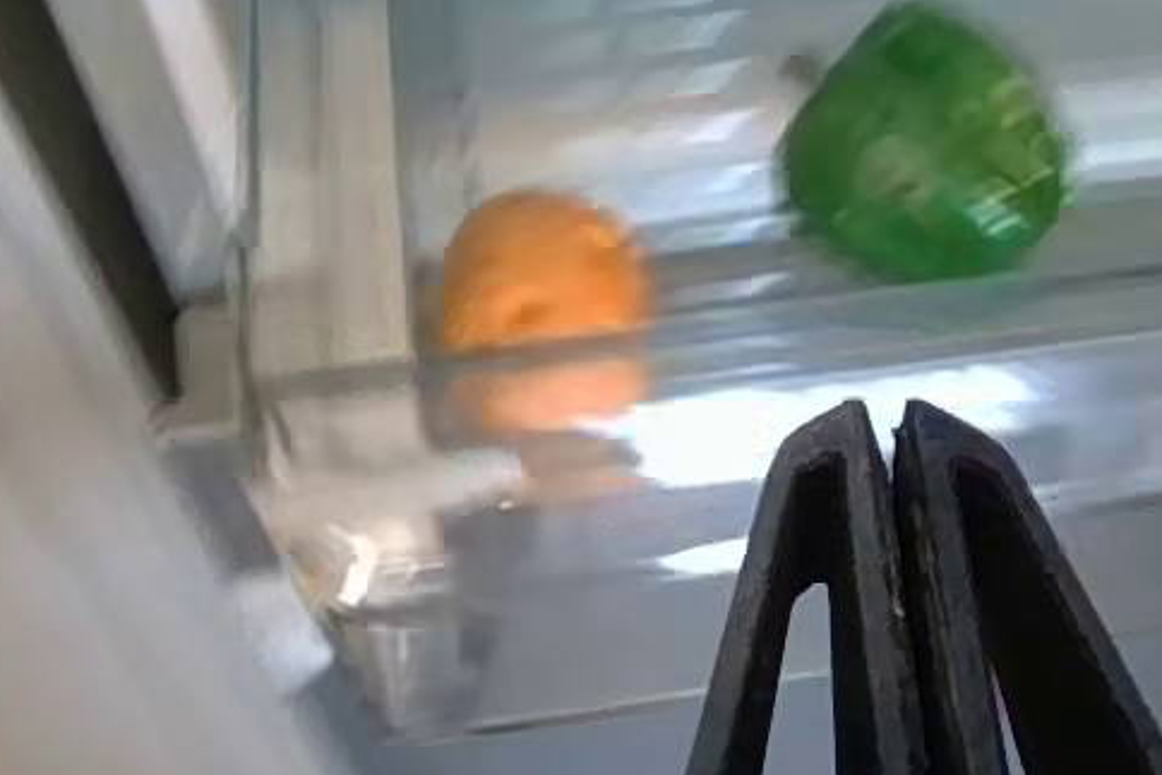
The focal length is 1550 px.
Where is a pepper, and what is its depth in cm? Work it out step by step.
Location: (927, 152)
Endpoints: (823, 76), (1039, 237)
Size in pixels = √((1039 − 823)² + (237 − 76)²) = 269 px
Actual size ≈ 9.2 cm
Depth = focal length × actual size ÷ size in pixels = 1550 × 9.2 ÷ 269 = 53.0 cm
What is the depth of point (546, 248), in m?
0.462
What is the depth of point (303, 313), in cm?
43.9
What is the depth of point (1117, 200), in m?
0.599
